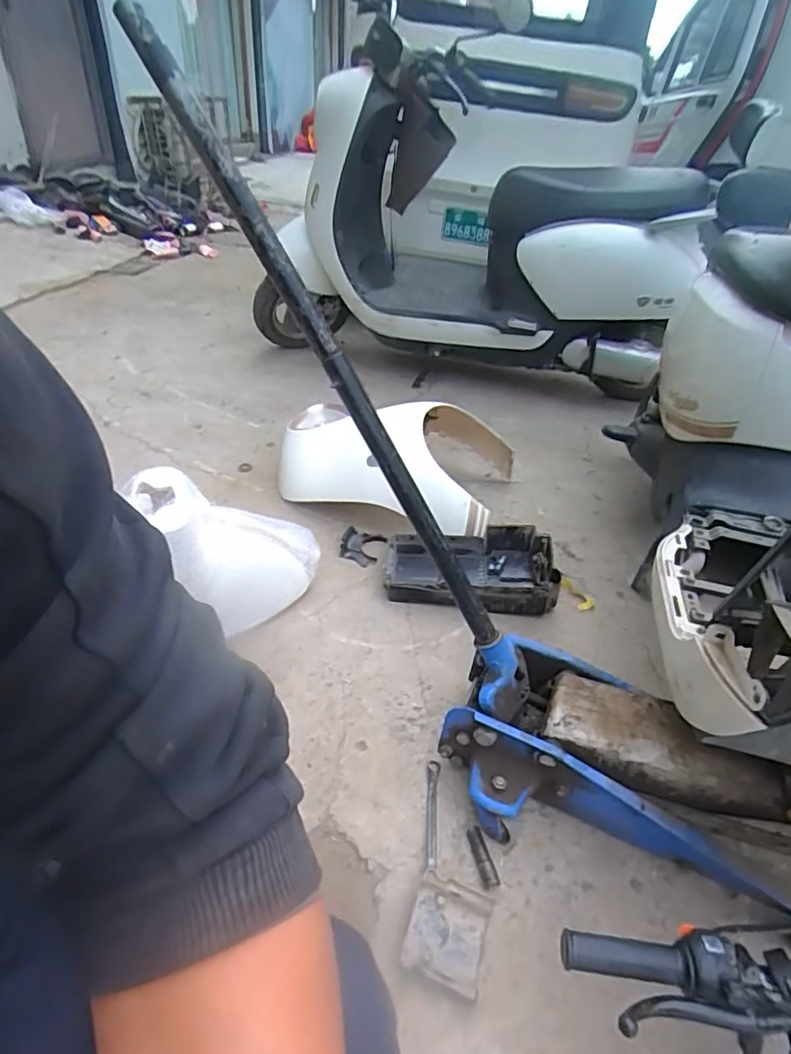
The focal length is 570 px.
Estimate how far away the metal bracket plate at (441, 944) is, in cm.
69.8
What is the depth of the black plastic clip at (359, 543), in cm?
131.5
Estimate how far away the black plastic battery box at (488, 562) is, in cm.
123.4
